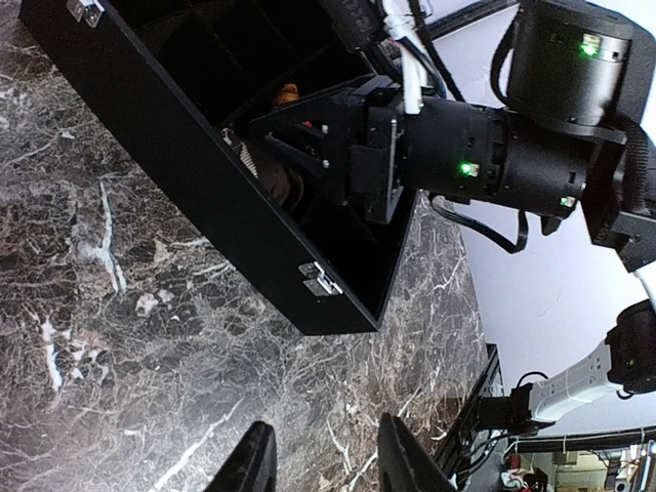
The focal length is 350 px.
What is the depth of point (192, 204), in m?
0.22
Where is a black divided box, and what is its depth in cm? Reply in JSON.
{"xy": [201, 45], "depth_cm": 22.0}
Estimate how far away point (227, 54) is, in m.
0.22
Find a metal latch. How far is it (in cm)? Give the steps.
Location: (322, 286)
Edge pixels: (302, 264), (331, 295)
Span in pixels = sqrt((331 - 302)^2 + (295 - 264)^2) = 42 px
Real span ≈ 2.7 cm
Distance from the camera = focal length * real span / span in pixels = 350 * 2.7 / 42 = 22.5 cm
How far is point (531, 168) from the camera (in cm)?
15.8
